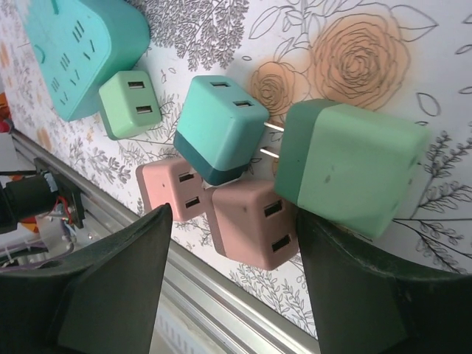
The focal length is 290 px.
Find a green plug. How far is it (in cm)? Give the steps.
Location: (349, 158)
Endpoints: (283, 134), (408, 187)
Size in the image = sqrt((408 - 283)**2 + (187 - 134)**2) = 136 px
Real size ~ 4.7 cm
Distance = focal length * real size / size in the image = 290 * 4.7 / 136 = 10.0 cm
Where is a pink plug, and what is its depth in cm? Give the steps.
Location: (166, 181)
Endpoints: (165, 160), (179, 220)
Size in the image = sqrt((179 - 165)**2 + (220 - 160)**2) = 62 px
Real size ~ 4.0 cm
Distance = focal length * real size / size in the image = 290 * 4.0 / 62 = 18.7 cm
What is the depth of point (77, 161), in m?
0.383
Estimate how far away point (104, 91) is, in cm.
21.1
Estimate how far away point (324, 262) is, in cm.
10.1
